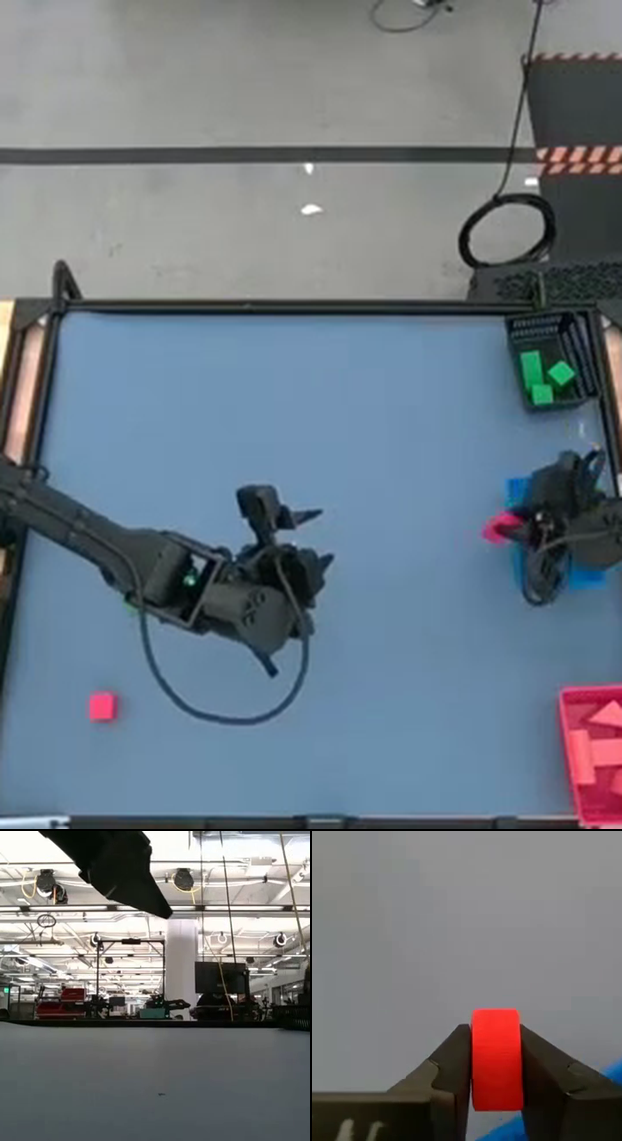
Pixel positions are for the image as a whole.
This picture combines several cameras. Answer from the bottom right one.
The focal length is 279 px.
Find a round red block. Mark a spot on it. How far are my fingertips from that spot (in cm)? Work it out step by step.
Where the fingertips would meet: at (489, 1034), depth ~ 10.9 cm
Round red block: at (494, 1058), depth ~ 9.2 cm
Forward = object depth - fingertip depth = 9.2 - 10.9 = -1.7 cm
Right of the fingertips ~ 0.0 cm
Down from the fingertips ~ 0.5 cm
Total distance = sqrt(forward**2 + right**2 + down**2) = sqrt((-1.7)**2 + 0.0**2 + 0.5**2) = 1.8 cm
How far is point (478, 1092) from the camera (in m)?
0.09
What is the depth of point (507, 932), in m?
0.29
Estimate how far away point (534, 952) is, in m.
0.27
